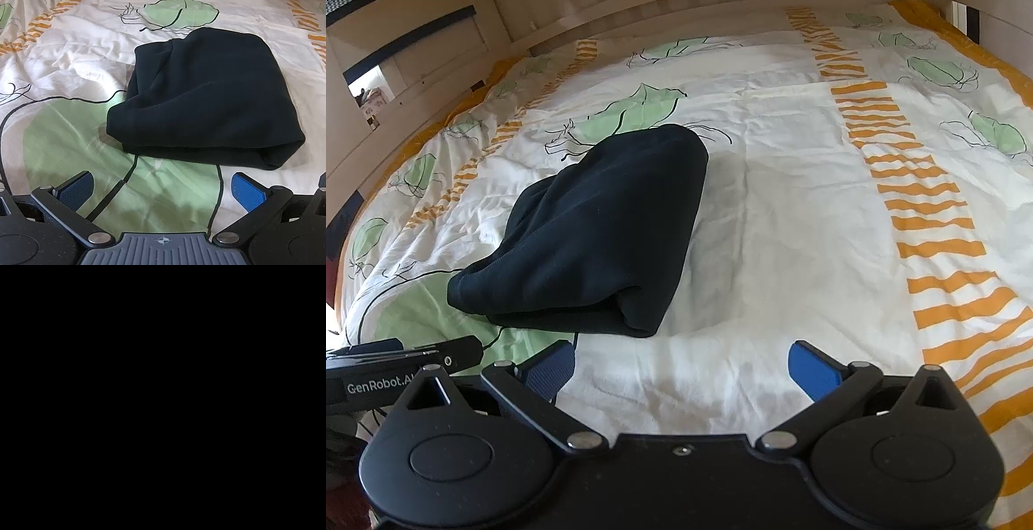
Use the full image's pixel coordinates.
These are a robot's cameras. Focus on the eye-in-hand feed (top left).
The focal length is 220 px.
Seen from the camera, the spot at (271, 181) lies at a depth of 22.4cm.
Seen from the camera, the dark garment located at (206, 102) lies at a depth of 20.5cm.
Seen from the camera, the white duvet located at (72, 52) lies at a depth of 39.4cm.
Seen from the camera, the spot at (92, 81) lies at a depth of 32.8cm.
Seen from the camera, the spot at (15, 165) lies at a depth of 13.5cm.
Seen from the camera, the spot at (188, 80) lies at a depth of 25.9cm.
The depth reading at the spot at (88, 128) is 23.6cm.
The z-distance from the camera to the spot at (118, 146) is 24.9cm.
